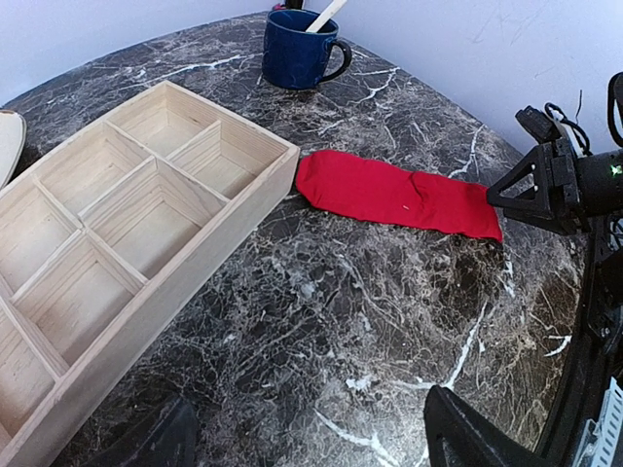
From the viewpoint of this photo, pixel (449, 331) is 24.9 cm away.
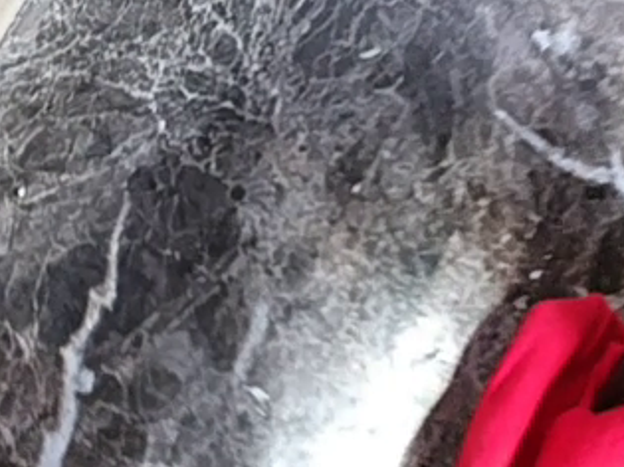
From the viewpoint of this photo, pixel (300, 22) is 15.7 cm away.
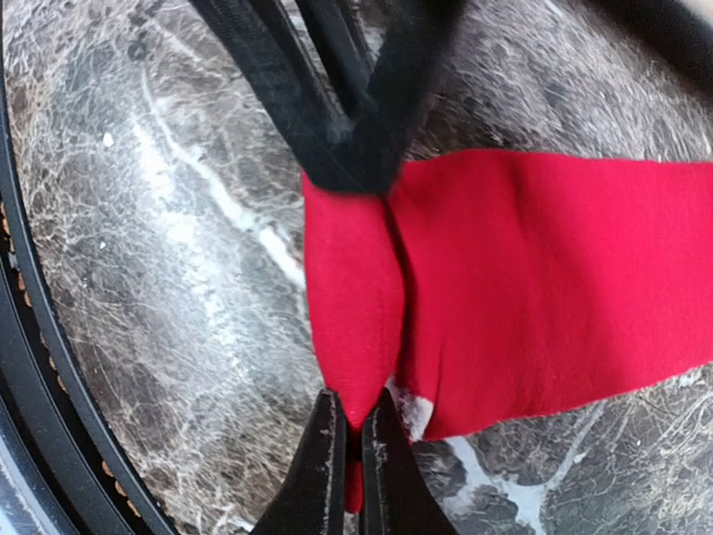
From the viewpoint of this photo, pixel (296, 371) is 10.3 cm away.
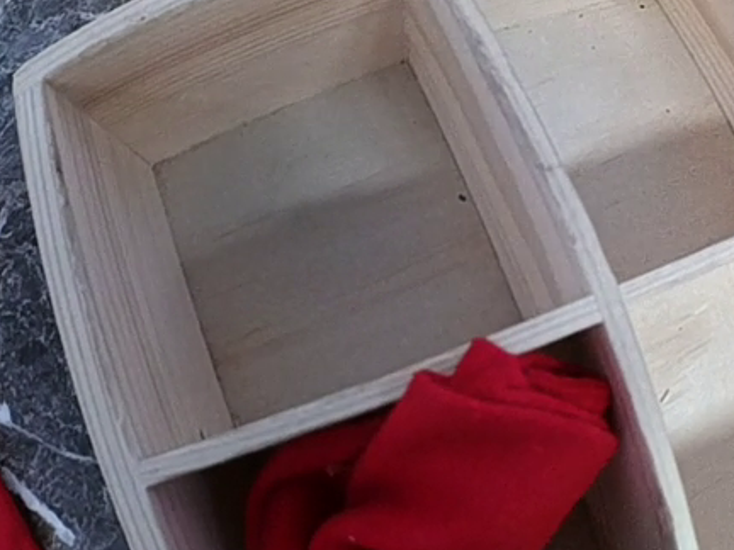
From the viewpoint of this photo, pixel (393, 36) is 12.8 cm away.
